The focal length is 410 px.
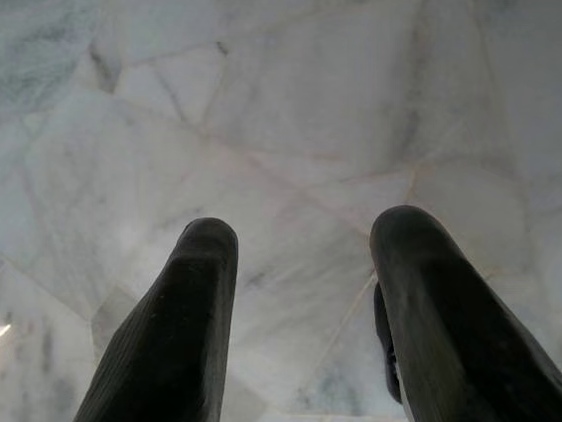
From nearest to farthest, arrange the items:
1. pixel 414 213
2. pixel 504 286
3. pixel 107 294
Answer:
pixel 414 213, pixel 504 286, pixel 107 294

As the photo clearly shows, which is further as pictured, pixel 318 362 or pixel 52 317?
pixel 52 317

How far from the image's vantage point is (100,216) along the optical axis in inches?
28.94

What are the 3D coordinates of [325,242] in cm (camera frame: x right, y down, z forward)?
(7.2, 5.2, 65.7)

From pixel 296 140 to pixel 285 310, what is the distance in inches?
11.09

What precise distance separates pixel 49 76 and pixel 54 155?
0.167m

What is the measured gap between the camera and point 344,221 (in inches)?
25.81

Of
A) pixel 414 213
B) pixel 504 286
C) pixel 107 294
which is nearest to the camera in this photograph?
pixel 414 213

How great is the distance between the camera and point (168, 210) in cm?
71.1

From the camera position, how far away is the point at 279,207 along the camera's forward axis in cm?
67.6

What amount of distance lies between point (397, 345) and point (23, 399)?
0.864 metres

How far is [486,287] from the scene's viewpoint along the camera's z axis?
0.234ft

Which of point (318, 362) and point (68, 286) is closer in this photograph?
point (318, 362)

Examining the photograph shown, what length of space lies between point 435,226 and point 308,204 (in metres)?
0.575

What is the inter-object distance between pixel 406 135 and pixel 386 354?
34.7 cm

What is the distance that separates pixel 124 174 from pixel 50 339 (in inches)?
12.93

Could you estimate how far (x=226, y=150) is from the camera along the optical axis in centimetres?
70.3

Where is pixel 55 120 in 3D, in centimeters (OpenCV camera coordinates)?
(-44.1, -17.7, 78.7)

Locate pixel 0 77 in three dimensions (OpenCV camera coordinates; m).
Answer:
(-0.584, -0.277, 0.840)

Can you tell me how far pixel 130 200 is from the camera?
2.384 ft

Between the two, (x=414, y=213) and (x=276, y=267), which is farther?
(x=276, y=267)

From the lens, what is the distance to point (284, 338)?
0.650 metres

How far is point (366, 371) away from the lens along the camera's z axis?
0.624m
